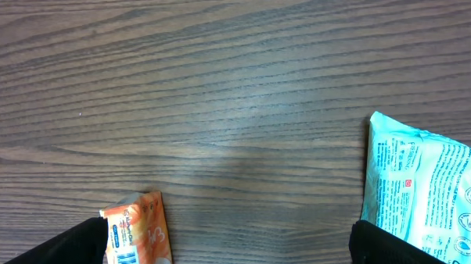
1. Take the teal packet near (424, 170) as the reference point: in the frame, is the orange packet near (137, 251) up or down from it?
down
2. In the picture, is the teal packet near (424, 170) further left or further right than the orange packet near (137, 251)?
right
